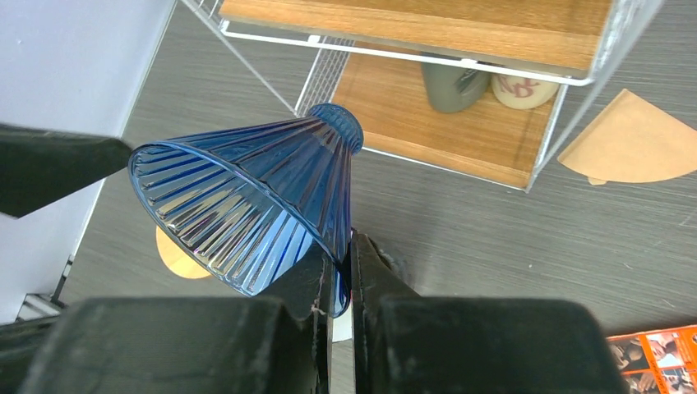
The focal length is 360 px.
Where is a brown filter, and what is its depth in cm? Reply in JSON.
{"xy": [629, 148], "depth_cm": 40.2}
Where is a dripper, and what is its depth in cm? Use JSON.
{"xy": [246, 197], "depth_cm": 16.4}
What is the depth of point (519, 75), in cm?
22.2
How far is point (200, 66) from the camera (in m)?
0.647
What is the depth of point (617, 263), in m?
0.384
